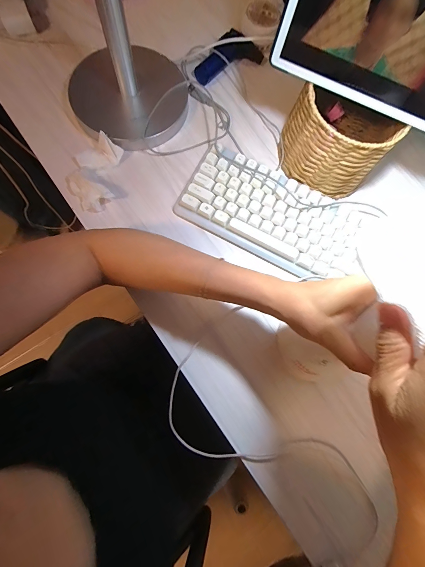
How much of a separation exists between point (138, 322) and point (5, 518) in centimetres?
46.3

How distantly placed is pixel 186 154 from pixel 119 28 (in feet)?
0.53

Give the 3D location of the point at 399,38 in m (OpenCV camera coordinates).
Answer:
(0.189, -0.248, 0.278)

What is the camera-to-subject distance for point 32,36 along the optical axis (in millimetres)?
473

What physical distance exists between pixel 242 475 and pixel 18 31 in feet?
4.22

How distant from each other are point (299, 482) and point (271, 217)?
0.34 m

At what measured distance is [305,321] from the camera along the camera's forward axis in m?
0.25

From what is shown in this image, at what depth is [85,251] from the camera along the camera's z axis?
0.957ft

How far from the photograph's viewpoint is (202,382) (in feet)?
1.17

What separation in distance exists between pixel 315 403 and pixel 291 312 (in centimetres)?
17.7

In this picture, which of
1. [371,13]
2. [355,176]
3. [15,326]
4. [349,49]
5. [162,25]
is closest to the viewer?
[15,326]

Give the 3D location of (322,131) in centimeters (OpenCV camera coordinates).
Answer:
(13.6, -18.7, 33.8)

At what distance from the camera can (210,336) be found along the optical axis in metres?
0.37

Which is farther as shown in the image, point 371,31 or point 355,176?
point 355,176

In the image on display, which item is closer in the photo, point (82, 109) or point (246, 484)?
point (82, 109)

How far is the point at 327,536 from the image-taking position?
324 millimetres

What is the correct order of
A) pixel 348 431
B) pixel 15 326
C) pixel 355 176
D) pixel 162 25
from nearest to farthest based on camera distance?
pixel 15 326
pixel 348 431
pixel 355 176
pixel 162 25

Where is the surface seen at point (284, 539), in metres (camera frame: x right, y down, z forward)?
(0.257, 0.911, 0.981)

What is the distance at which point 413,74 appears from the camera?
0.30 m

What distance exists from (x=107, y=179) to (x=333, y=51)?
12.61 inches

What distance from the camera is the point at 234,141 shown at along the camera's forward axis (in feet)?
1.49

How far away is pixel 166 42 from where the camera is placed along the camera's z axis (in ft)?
1.74

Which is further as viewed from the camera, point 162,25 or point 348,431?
point 162,25
